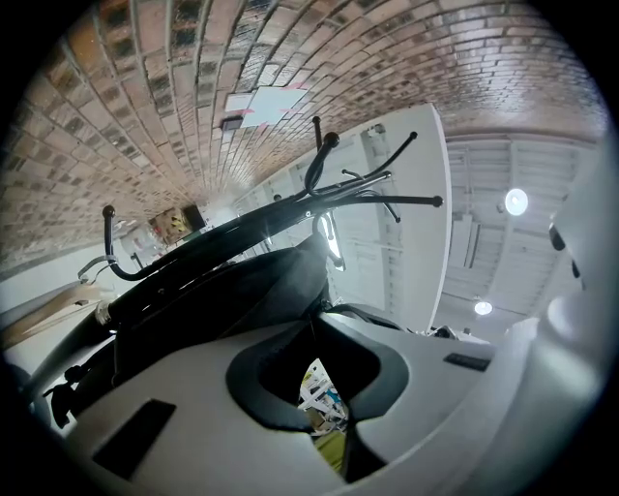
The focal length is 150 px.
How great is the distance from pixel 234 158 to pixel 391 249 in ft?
6.54

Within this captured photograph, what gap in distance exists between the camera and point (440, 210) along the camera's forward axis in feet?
3.22

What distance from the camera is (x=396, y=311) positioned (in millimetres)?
2226

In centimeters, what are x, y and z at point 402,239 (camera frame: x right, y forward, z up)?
(103.3, 148.6, 7.0)

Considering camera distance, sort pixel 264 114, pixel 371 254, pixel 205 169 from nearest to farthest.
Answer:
pixel 264 114, pixel 205 169, pixel 371 254

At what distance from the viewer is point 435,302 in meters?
1.40

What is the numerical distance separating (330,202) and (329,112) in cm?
79.6

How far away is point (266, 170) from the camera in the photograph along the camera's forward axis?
6.004 ft

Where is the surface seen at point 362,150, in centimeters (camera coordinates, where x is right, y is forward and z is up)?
(55.1, 136.5, 102.9)

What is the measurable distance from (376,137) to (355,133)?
9.74 inches

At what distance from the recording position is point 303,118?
0.67m

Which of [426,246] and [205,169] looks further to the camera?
[426,246]

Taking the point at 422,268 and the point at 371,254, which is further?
the point at 371,254

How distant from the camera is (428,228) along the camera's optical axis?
3.781ft

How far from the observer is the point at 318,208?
0.26m

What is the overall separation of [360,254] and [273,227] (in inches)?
88.87

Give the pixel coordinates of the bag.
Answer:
[223,300]

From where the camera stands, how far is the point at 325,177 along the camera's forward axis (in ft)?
6.74
